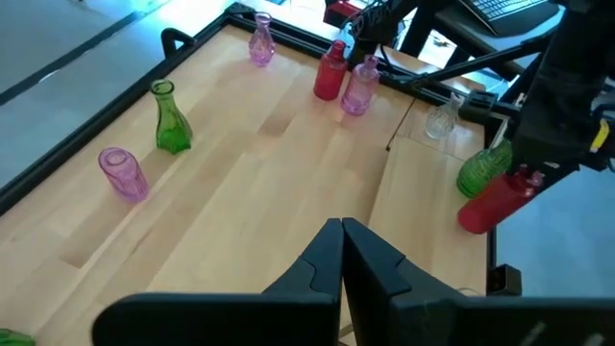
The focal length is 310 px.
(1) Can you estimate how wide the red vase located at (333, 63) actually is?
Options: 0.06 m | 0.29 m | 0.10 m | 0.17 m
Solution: 0.06 m
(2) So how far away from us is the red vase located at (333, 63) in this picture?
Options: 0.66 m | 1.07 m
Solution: 0.66 m
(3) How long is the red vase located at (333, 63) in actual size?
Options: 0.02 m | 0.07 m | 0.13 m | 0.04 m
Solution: 0.13 m
